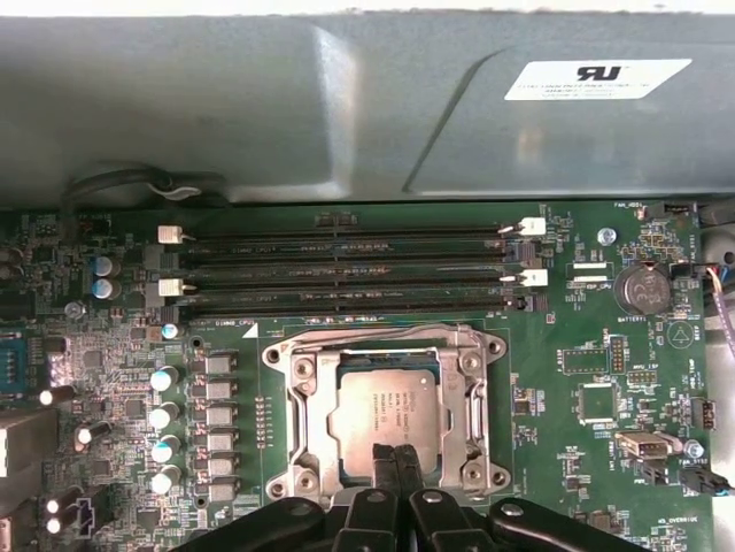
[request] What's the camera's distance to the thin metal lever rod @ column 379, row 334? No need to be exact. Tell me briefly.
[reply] Depth: 190 millimetres.
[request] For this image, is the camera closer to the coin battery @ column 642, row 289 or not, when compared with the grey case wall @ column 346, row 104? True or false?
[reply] False.
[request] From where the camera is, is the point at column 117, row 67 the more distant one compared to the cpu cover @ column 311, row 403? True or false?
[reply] False.
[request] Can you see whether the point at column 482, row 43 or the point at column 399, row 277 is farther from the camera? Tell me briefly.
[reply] The point at column 399, row 277 is deeper.
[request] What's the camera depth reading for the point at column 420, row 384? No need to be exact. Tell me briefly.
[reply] About 185 millimetres from the camera.
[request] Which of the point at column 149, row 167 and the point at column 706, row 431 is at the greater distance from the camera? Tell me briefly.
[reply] That would be the point at column 706, row 431.
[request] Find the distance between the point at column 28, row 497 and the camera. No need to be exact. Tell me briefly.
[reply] Depth: 177 millimetres.
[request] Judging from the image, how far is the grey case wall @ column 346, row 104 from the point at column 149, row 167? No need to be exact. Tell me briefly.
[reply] 85 millimetres or so.
